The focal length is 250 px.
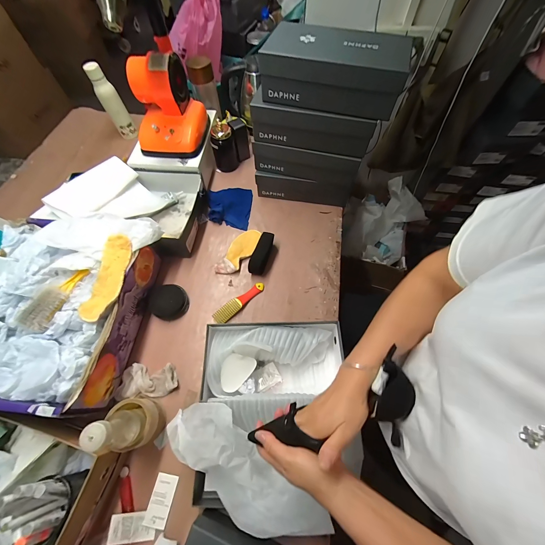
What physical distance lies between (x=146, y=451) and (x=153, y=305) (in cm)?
31.4

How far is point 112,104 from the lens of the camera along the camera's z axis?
0.869 metres

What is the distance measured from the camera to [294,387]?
56.1 cm

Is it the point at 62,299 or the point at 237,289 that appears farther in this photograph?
the point at 237,289

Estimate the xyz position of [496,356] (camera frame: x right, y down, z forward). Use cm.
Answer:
(18.8, 7.1, 20.9)

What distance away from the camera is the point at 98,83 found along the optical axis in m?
0.809

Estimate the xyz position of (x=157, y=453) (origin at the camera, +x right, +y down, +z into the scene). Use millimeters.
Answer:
(-246, 386, 529)

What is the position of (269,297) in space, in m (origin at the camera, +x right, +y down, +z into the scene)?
(-0.008, 0.067, 0.678)

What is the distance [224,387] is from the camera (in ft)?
1.694

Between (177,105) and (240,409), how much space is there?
796 millimetres

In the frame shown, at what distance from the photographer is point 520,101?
77.5 cm

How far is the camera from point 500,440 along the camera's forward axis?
0.196 metres

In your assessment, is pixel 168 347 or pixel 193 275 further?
pixel 193 275

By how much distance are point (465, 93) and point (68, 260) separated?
1.257 meters

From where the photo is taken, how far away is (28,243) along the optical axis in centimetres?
56.5

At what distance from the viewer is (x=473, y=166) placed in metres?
0.981

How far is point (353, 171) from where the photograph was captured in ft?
2.240

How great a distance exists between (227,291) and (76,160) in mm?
832

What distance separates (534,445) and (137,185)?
94.9 centimetres

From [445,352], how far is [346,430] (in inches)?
6.30

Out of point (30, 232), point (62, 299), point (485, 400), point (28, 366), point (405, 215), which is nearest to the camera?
point (485, 400)

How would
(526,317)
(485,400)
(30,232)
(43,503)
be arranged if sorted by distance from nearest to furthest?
(526,317), (485,400), (43,503), (30,232)

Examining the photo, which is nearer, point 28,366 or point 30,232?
point 28,366
